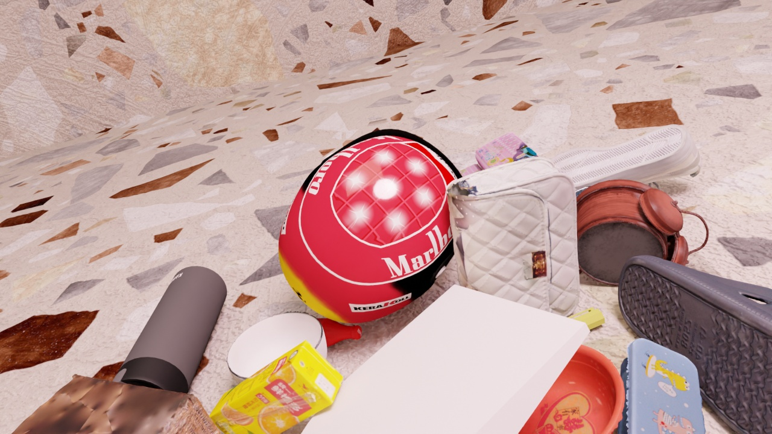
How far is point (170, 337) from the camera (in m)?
0.677
